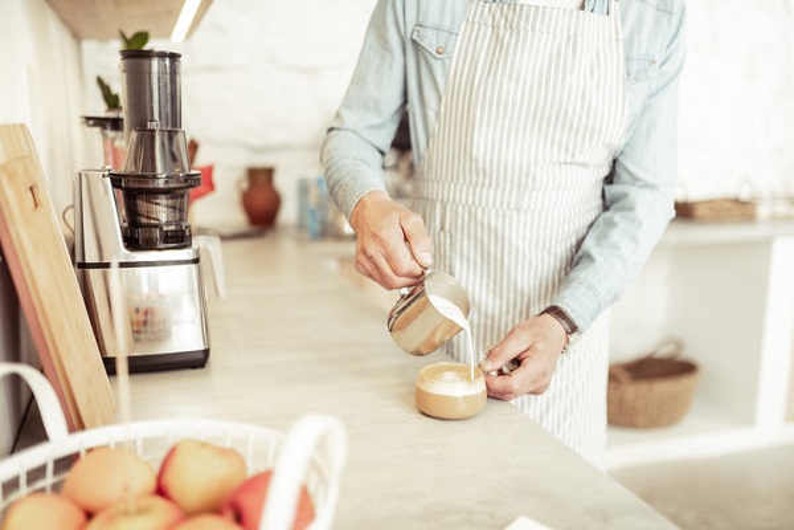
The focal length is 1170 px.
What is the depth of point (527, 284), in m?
1.80
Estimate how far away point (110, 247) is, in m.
1.47
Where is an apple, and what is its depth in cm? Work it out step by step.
Position in the image: (107, 478)
Edge pixels: (61, 489), (154, 469)
Apparent span = √((154 - 61)² + (489 - 469)²) = 95 px
Physical span ≈ 8.5 cm
Depth = focal length · physical span / apparent span = 1170 · 8.5 / 95 = 104.7 cm
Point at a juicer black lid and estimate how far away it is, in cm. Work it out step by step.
Position in the image: (150, 53)
Edge pixels: (121, 53), (180, 54)
Apparent span = √((180 - 121)² + (54 - 53)²) = 59 px
Physical span ≈ 8.2 cm
Depth = focal length · physical span / apparent span = 1170 · 8.2 / 59 = 162.6 cm
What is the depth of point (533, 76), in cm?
173.5
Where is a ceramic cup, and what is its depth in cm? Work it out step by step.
Position in the image: (450, 391)
Edge pixels: (416, 388), (486, 394)
Apparent span = √((486 - 416)² + (394 - 388)²) = 70 px
Physical span ≈ 8.3 cm
Depth = focal length · physical span / apparent span = 1170 · 8.3 / 70 = 138.7 cm
